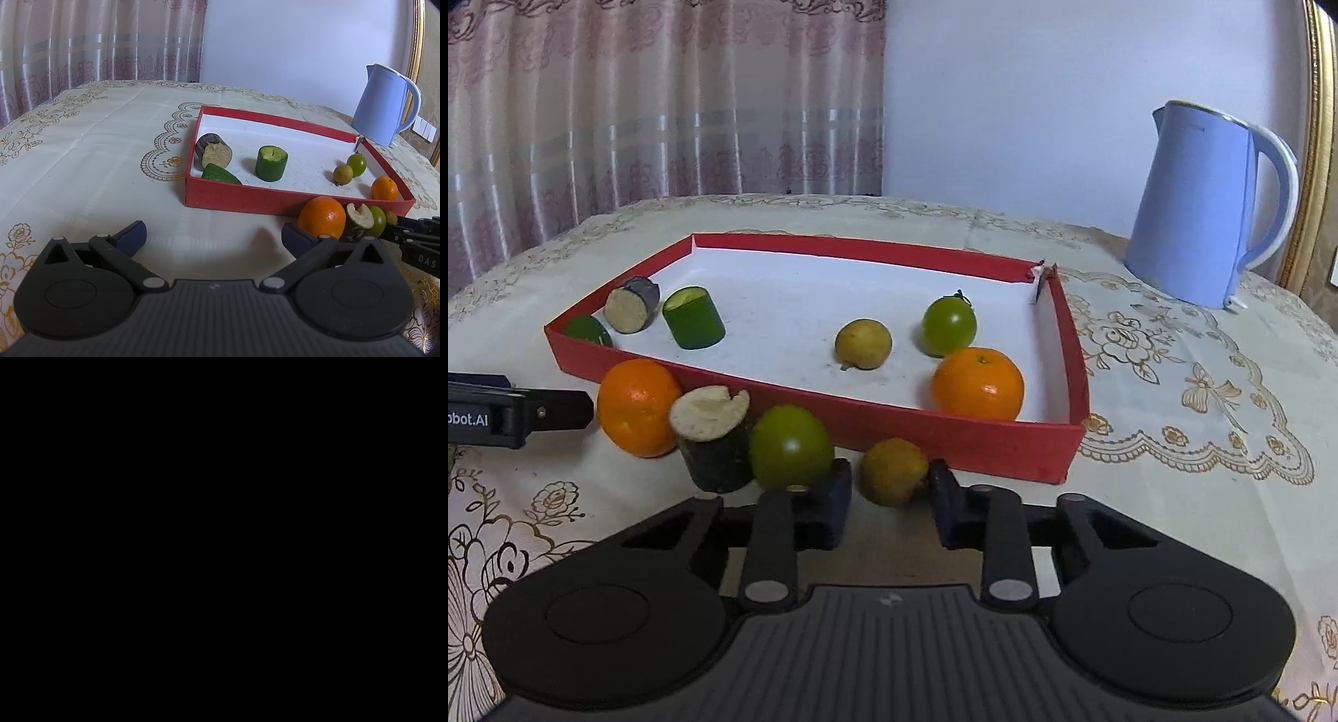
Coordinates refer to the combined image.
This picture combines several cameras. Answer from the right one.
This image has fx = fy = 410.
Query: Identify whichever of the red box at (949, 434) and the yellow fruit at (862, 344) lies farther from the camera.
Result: yellow fruit
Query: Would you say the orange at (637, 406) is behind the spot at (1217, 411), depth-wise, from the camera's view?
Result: No
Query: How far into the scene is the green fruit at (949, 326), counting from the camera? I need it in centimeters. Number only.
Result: 23.3
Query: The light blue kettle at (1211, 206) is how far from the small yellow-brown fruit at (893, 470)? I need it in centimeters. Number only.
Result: 43.9
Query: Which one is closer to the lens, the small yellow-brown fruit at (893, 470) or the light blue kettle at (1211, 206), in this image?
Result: small yellow-brown fruit
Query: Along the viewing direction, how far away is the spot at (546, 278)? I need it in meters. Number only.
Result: 0.363
